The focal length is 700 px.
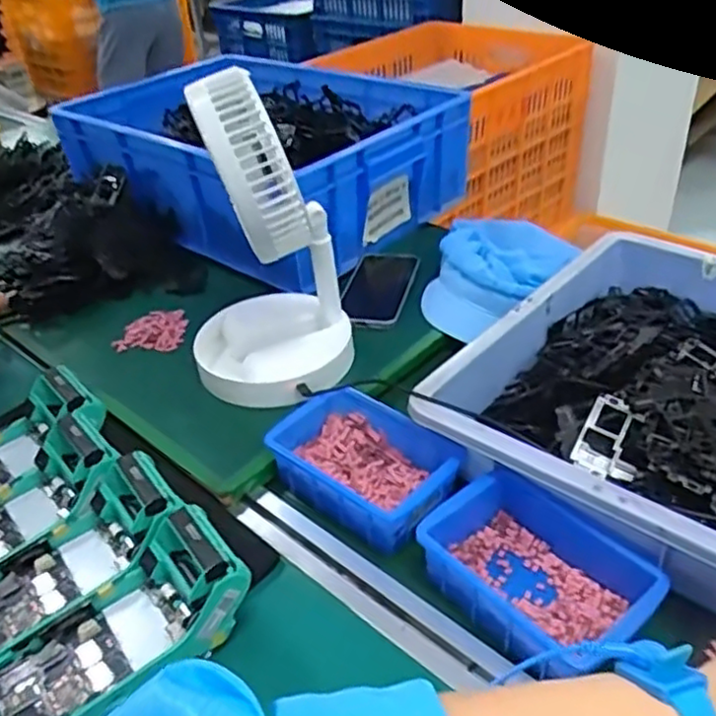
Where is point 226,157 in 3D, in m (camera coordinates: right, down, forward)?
(-0.096, -0.146, 0.507)

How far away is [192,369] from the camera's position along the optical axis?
0.698 meters

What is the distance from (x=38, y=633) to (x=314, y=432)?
25.5 cm

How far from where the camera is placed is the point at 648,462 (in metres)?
0.505

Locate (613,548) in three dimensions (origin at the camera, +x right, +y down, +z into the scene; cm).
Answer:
(17.1, 12.8, 46.7)

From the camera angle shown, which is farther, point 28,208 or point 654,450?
point 28,208

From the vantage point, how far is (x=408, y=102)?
2.964 feet

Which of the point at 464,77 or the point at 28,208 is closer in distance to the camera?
the point at 28,208

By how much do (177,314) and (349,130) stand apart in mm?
333

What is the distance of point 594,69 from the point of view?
1.378m

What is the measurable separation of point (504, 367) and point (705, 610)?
25.7cm

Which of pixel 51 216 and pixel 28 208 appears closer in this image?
pixel 51 216

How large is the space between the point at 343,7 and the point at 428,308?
118.0 cm

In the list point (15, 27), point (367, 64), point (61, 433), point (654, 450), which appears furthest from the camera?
point (15, 27)

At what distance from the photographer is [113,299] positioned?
2.678 ft

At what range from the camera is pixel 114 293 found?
820mm

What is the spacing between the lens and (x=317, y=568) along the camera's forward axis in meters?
0.533

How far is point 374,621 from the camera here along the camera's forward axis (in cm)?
49.9

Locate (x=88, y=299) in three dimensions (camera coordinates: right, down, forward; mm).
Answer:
(-315, -69, 815)

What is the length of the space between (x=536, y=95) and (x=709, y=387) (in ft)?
2.983

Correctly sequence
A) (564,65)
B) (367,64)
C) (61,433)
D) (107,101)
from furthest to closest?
(367,64)
(564,65)
(107,101)
(61,433)

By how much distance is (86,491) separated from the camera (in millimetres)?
538

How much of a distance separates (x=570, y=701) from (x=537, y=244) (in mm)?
605
